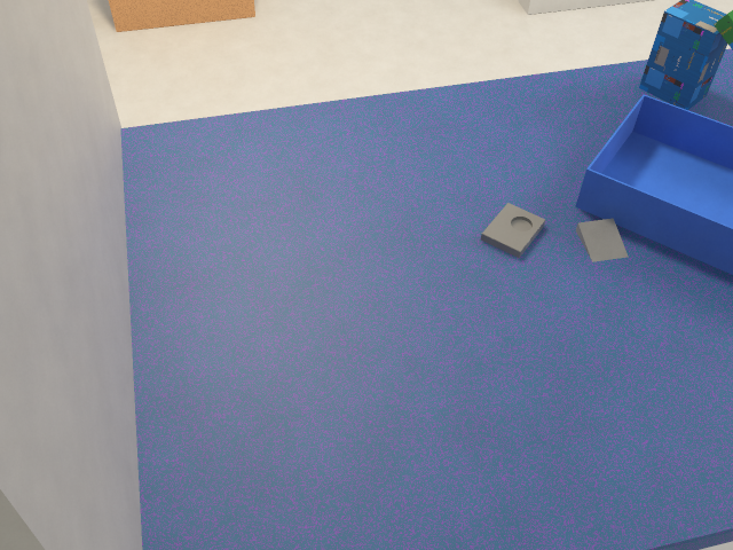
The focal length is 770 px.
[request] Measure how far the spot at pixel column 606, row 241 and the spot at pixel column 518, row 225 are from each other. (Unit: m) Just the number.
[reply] 0.100
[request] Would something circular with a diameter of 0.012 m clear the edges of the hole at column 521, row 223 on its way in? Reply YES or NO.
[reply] YES
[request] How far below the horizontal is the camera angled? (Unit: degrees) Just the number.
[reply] 48
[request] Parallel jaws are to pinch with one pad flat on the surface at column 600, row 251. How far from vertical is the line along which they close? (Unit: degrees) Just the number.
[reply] 14
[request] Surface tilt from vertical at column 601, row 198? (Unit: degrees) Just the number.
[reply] 0
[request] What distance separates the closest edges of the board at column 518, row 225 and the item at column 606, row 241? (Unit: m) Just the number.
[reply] 0.036
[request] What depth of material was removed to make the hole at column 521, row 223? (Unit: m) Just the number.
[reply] 0.005
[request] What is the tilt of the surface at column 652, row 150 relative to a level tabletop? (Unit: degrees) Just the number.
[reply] 0
